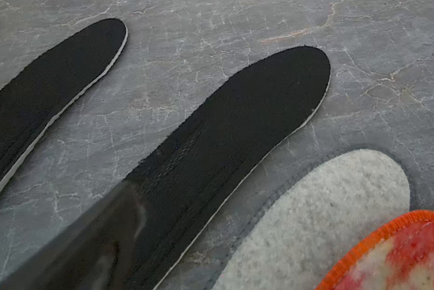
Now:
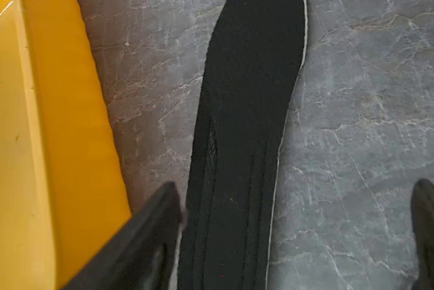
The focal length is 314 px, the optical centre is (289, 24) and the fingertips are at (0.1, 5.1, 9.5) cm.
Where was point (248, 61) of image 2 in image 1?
[59, 71]
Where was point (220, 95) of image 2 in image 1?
[19, 92]
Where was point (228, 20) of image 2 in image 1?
[57, 50]
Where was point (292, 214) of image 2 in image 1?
[36, 172]
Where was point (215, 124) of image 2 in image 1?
[1, 110]
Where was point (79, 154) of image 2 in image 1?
out of view
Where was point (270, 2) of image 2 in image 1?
[98, 42]
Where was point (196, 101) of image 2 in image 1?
out of view
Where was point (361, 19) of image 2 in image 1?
[156, 57]
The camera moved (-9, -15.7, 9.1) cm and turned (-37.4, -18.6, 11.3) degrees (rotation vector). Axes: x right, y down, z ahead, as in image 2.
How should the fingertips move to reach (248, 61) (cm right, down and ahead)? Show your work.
Match in image 1: (59, 71)
Lens distortion: small
Corrected for the turn = (59, 71) rotated by (37.4, 18.6, -11.3) degrees = (172, -105)
Shift in y = -105 - 61 = -166 px
Pixels from centre = -105 - 24 = -129 px
Depth = (focal length * move down - pixels from centre * move ahead) / shift = (314 * (-15.7) - (-129) * 9.1) / (-166) = (-4929.8 - (-1173.9)) / (-166) = -3755.9 / (-166) = 22.6 cm
Right of the camera ≈ -3.0 cm
Down from the camera ≈ 2.5 cm
Offset = (right, down, depth) - fingertips = (-3.0, 2.5, 22.6) - (0.1, 5.1, 9.5) = (-3.1, -2.6, 13.1) cm
Between the fingers? no
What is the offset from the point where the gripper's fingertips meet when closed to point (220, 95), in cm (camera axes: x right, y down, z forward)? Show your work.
Match in image 1: (19, 92)
Lens distortion: small
Corrected for the turn = (19, 92) rotated by (37.4, 18.6, -11.3) degrees = (153, -80)
Shift in y = -80 - 95 = -175 px
Pixels from centre = -80 - 24 = -104 px
Depth = (focal length * move down - pixels from centre * move ahead) / shift = (314 * (-15.7) - (-104) * 9.1) / (-175) = (-4929.8 - (-946.4)) / (-175) = -3983.4 / (-175) = 22.8 cm
Right of the camera ≈ -5.0 cm
Down from the camera ≈ 4.8 cm
Offset = (right, down, depth) - fingertips = (-5.0, 4.8, 22.8) - (0.1, 5.1, 9.5) = (-5.1, -0.3, 13.3) cm
Between the fingers? no
